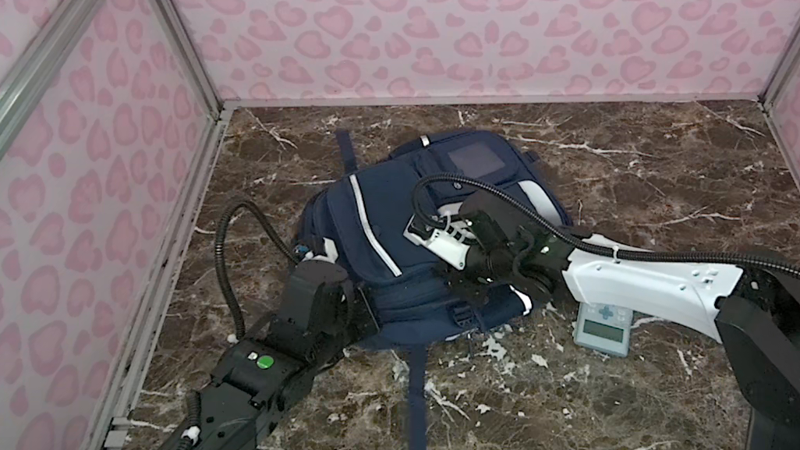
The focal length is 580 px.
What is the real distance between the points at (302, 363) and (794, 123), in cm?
108.1
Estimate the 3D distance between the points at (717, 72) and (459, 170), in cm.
61.4
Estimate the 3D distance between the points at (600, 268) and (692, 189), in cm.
57.0
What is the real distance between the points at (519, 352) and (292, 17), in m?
0.730
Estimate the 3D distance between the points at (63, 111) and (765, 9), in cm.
119.6
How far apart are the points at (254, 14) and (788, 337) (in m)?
0.995
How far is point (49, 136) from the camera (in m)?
0.807
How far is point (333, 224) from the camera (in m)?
0.905
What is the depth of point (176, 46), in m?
1.107
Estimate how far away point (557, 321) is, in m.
0.923
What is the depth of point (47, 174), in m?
0.805
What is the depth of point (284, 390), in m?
0.570
